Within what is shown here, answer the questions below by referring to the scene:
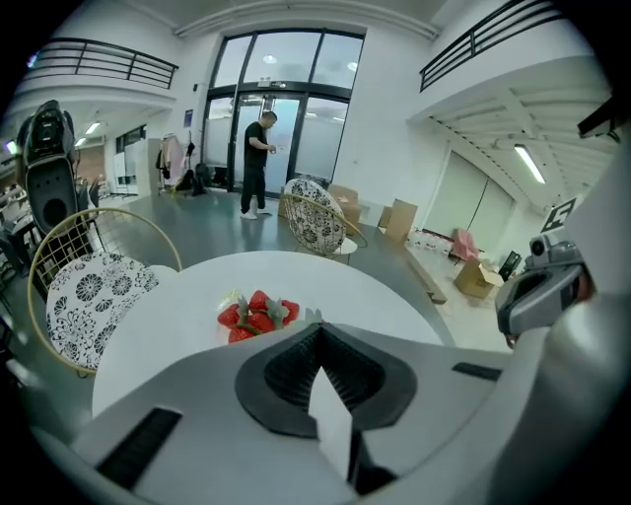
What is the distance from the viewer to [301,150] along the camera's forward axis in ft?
9.457

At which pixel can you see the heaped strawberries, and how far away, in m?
(259,317), 0.151 m

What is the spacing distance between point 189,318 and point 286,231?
207.7 centimetres

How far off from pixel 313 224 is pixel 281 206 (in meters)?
2.011

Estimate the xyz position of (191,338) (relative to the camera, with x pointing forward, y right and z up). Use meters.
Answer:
(0.130, -0.152, -0.104)

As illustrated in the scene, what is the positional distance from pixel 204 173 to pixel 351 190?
340.0 cm

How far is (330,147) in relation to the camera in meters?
2.825

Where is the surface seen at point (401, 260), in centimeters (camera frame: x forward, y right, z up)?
(214.1, 127.4, -14.5)

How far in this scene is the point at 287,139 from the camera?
9.075ft

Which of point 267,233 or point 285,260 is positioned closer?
point 285,260

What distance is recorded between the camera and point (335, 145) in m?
2.797

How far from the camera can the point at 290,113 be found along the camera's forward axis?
2480 millimetres

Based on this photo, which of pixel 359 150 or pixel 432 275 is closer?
pixel 432 275

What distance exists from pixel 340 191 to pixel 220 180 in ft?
10.024

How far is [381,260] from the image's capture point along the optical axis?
1975mm

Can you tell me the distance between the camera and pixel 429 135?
2243 mm

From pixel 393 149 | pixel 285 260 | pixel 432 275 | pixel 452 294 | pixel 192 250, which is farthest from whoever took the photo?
pixel 393 149

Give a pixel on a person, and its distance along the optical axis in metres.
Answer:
(259, 162), 1.899 metres

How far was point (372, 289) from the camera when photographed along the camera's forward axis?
28.3 centimetres
